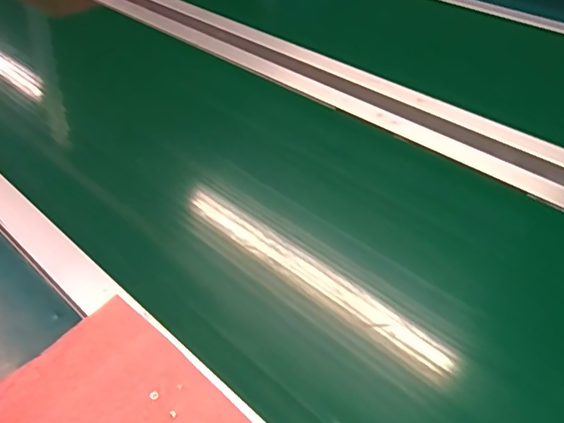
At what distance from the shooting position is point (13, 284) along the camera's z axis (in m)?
0.445

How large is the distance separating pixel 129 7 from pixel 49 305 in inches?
27.04

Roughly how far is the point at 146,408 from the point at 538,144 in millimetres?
573

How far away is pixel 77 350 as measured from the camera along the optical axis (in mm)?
395

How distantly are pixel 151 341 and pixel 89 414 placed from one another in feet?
0.223

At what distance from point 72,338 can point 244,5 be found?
1387 mm

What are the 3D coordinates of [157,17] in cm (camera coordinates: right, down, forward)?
(-22.8, -35.5, 92.0)

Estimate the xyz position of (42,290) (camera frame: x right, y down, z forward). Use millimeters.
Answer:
(-209, 69, 443)

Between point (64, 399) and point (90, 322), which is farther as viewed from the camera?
point (90, 322)

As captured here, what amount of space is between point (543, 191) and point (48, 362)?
1.806 feet

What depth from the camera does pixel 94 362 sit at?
389 millimetres

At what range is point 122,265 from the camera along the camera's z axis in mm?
1484

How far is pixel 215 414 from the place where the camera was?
37.0cm

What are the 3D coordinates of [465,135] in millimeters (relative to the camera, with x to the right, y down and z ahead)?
(239, -101, 713)

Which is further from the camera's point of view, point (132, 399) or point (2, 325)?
point (2, 325)

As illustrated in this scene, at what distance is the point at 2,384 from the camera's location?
0.368m

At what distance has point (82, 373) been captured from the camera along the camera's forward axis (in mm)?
382

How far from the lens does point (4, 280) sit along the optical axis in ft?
1.466

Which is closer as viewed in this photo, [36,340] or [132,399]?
[132,399]

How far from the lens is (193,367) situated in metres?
0.394

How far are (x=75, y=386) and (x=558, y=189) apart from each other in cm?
55.3
